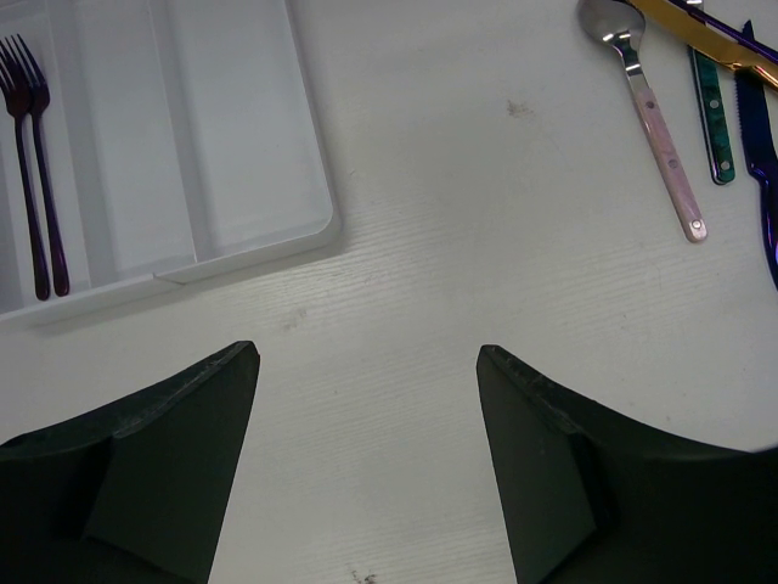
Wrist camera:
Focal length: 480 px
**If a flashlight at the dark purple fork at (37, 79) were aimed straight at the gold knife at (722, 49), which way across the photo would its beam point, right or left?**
right

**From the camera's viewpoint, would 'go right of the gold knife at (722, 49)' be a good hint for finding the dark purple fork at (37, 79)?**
no

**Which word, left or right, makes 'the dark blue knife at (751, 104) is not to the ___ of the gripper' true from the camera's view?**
left

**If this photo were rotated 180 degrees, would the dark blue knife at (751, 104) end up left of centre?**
yes

